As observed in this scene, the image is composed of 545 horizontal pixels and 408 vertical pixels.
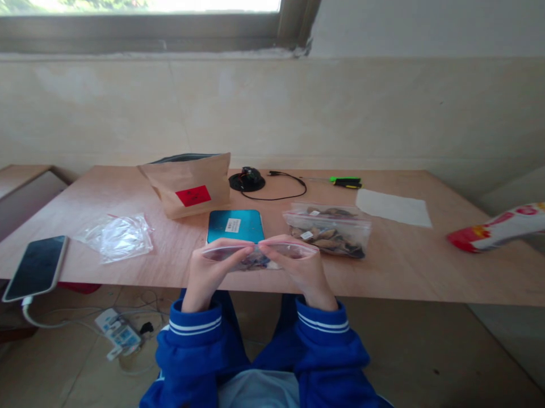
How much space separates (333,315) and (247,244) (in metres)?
0.160

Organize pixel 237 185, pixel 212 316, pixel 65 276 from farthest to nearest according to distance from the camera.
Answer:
pixel 237 185, pixel 65 276, pixel 212 316

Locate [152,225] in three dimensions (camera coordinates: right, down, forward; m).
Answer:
(-0.309, 0.074, 0.415)

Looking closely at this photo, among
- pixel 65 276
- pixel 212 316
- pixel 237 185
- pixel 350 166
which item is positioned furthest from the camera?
pixel 350 166

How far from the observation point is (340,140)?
0.620 metres

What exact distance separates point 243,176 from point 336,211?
30.4 centimetres

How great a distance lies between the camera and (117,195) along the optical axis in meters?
0.476

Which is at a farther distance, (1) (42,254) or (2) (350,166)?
(2) (350,166)

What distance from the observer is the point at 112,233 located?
368mm

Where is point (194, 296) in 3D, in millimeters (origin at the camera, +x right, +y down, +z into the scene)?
(-102, 164, 221)

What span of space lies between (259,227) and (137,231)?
30.1cm

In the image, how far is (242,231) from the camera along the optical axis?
41.2cm

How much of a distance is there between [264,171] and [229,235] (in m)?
0.368

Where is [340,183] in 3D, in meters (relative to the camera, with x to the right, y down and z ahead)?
(0.210, -0.090, 0.649)

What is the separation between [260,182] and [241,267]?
380 mm

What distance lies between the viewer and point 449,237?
523 mm

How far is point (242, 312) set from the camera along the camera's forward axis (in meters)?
0.763

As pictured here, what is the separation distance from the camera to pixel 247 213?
18.05 inches

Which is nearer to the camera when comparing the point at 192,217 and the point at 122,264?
the point at 122,264

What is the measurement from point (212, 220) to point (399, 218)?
19.37 inches

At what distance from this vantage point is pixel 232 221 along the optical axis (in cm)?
43.0

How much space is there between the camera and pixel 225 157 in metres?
0.344

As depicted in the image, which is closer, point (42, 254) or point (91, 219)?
point (42, 254)
